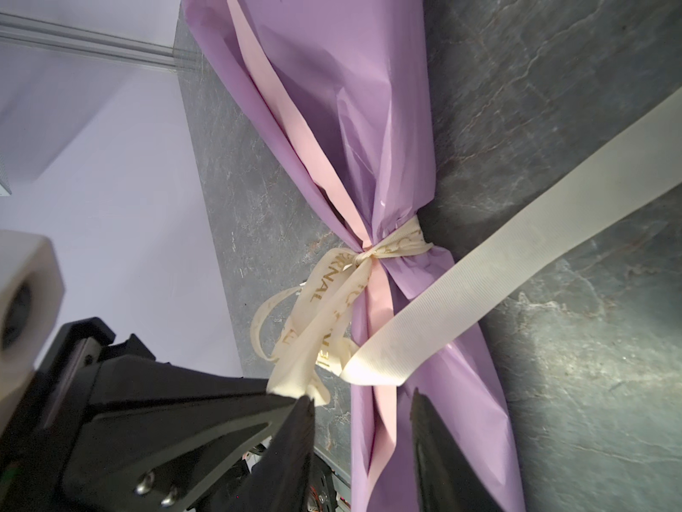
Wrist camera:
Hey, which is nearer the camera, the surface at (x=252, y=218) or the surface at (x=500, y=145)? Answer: the surface at (x=500, y=145)
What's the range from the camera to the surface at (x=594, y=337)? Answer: ~12.0 centimetres
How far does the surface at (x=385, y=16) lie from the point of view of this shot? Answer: ~10.6 centimetres
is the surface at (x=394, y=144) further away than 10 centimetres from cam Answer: yes
